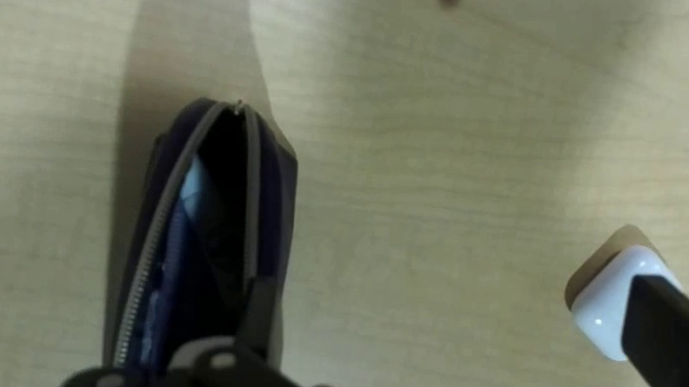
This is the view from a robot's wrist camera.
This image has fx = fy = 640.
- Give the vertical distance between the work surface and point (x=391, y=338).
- Roughly 0.0 centimeters
